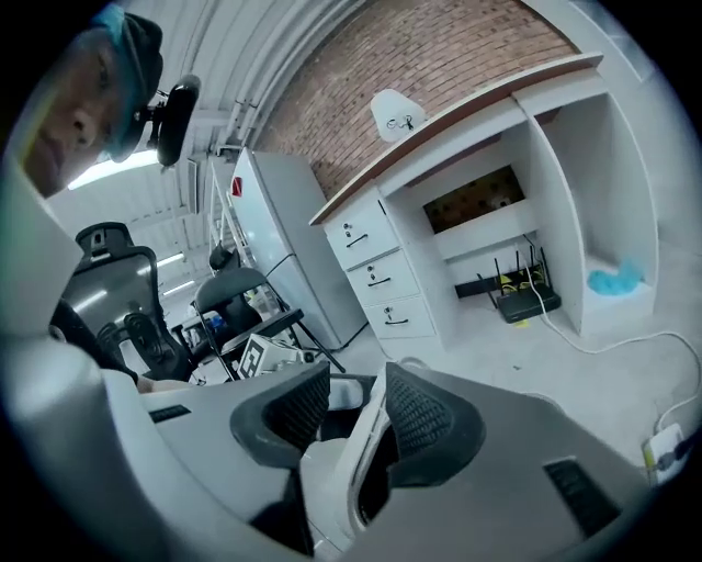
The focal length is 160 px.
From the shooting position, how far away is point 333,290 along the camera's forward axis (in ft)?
3.584

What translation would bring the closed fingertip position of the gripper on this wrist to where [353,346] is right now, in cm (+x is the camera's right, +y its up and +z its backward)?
(0.2, -35.7, -92.5)

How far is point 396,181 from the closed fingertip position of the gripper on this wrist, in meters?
0.562

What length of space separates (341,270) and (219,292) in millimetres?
800

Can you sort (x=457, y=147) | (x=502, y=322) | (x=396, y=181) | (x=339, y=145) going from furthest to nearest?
(x=339, y=145)
(x=502, y=322)
(x=396, y=181)
(x=457, y=147)

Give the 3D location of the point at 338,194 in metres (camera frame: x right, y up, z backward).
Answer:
(-0.058, 0.321, -0.561)

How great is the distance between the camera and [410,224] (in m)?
0.639

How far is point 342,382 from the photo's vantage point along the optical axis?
0.143m

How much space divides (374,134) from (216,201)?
1.811m

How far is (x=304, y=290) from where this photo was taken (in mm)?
954

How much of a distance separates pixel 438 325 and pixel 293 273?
2.639 ft

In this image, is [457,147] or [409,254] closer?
[457,147]

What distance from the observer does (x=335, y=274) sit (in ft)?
3.719

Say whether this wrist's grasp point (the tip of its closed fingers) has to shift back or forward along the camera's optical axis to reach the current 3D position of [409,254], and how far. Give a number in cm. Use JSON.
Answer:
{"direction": "forward", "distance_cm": 45.5}

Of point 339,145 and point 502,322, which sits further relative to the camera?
point 339,145

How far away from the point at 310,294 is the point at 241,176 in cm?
98.4

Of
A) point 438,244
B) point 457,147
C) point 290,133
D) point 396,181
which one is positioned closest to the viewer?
point 457,147

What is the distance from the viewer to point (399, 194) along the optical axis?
655mm

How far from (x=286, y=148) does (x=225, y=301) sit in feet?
5.246

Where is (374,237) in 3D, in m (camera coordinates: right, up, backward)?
(0.074, 0.166, -0.593)

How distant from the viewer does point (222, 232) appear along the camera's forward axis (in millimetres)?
1468

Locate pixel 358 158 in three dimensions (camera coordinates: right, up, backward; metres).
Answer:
(0.027, 0.904, -1.043)

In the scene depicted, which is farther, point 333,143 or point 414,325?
point 333,143

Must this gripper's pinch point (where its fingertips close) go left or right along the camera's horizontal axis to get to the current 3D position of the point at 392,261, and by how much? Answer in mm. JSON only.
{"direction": "right", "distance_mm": 146}

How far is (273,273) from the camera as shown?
109.3 cm

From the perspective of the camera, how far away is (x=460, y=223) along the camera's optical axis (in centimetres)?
84.1

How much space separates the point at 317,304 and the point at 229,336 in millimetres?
605
